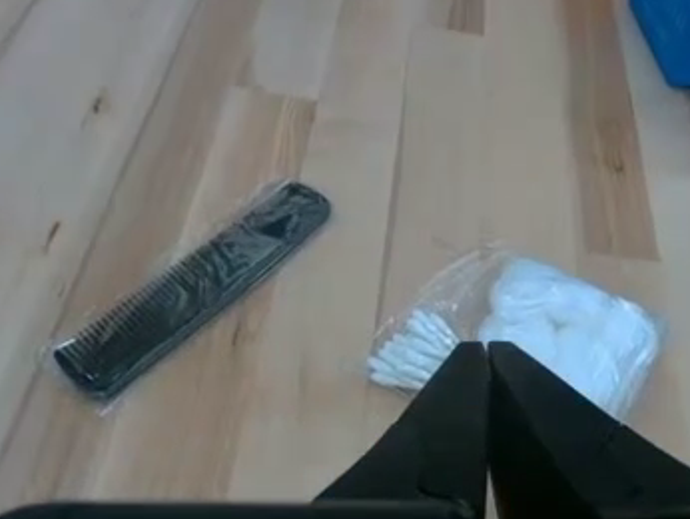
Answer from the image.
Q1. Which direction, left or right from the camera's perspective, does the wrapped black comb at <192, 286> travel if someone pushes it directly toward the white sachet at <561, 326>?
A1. right

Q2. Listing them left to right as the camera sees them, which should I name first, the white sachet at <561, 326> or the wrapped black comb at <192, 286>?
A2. the wrapped black comb

